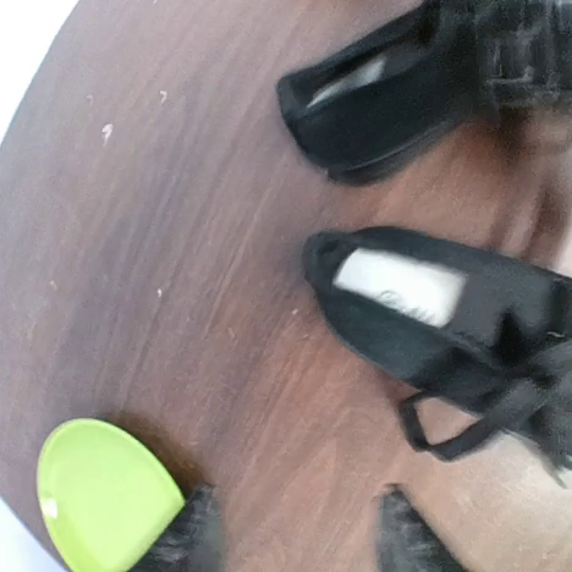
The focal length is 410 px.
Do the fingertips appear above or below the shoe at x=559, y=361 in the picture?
Below
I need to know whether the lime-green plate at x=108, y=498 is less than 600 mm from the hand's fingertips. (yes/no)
Yes
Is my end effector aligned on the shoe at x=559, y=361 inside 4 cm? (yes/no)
No
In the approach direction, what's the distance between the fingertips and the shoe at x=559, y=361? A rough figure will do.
0.04 m
